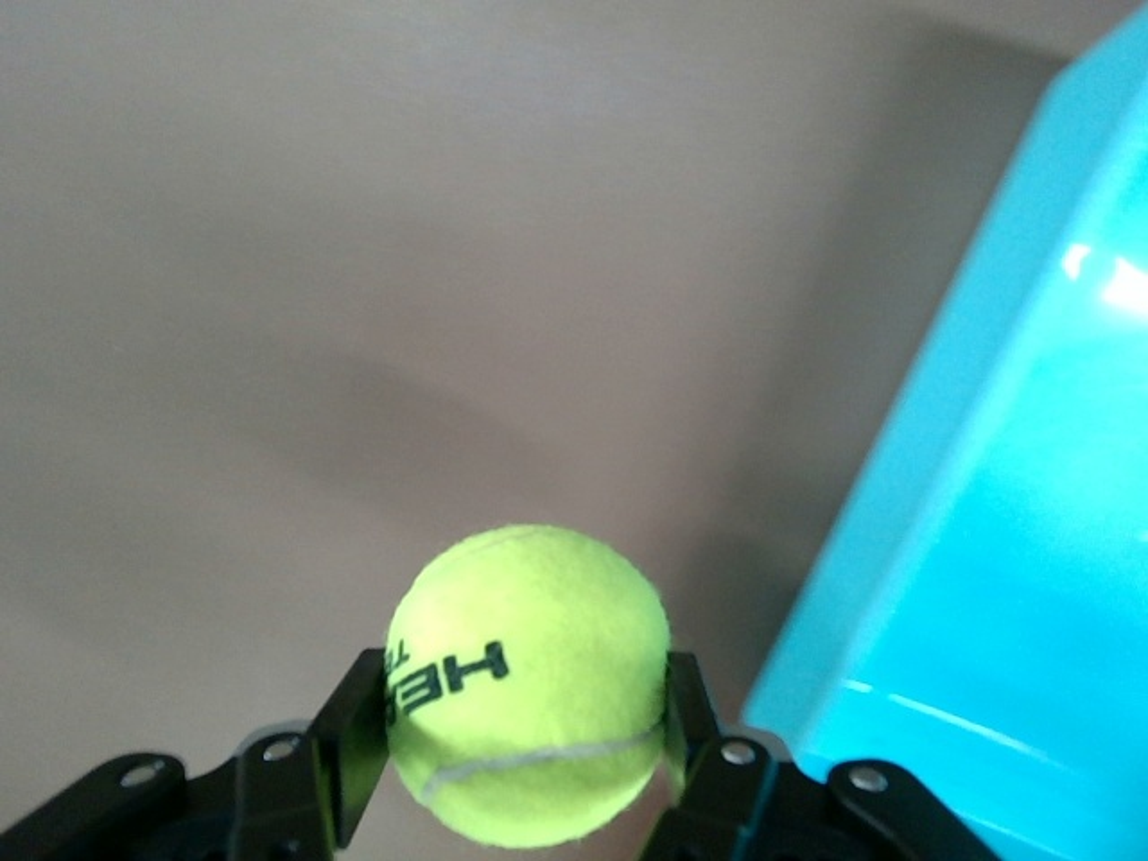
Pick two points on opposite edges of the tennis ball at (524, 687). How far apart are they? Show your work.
Real size ~ 5.5 cm
Endpoints: (388, 687), (664, 687)
Size in the image = 664 - 388 = 276 px
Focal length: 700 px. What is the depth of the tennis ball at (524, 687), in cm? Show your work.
Distance from the camera = focal length * real size / size in the image = 700 * 5.5 / 276 = 13.9 cm
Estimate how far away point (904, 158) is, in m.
0.253
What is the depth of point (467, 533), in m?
0.325
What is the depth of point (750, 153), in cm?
26.2
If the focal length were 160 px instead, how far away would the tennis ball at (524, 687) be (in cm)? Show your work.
Distance from the camera = focal length * real size / size in the image = 160 * 5.5 / 276 = 3.2 cm
